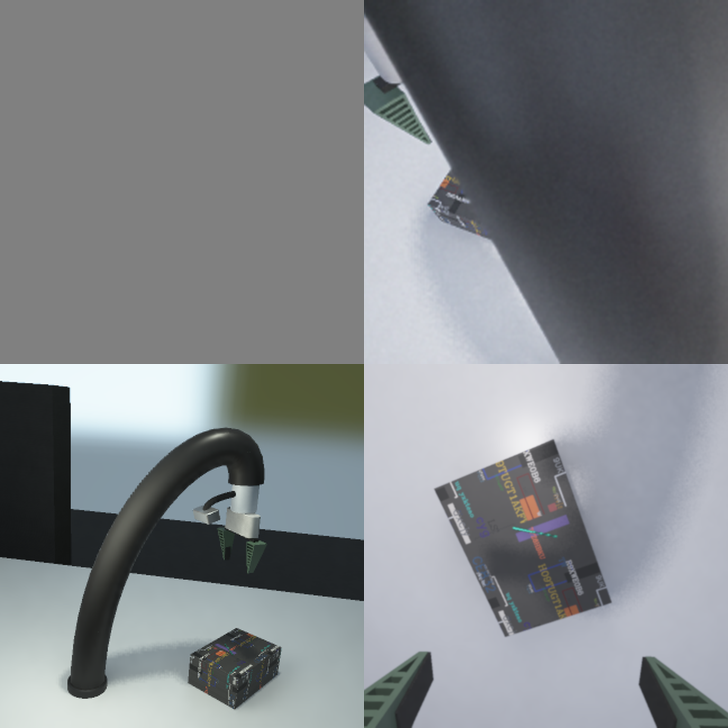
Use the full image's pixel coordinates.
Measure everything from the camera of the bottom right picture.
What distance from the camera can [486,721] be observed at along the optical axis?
20.33 inches

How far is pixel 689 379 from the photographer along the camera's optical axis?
36.3cm

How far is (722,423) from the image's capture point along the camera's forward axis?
377mm

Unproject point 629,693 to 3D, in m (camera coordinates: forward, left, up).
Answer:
(0.496, -0.132, -0.234)

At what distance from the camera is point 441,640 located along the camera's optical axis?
47.0 cm

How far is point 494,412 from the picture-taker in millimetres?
373

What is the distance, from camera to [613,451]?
1.268ft

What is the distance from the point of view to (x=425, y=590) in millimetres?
445

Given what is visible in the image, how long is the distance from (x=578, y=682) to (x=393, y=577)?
32.5cm

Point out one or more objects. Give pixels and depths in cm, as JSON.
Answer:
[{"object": "box", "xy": [521, 559], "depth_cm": 34.4}]

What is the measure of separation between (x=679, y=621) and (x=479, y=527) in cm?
32.1

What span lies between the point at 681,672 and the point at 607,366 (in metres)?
0.442

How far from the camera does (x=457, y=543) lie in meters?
0.423

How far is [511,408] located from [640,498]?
7.80 inches

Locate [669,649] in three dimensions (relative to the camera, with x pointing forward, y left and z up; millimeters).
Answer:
(471, -185, -155)
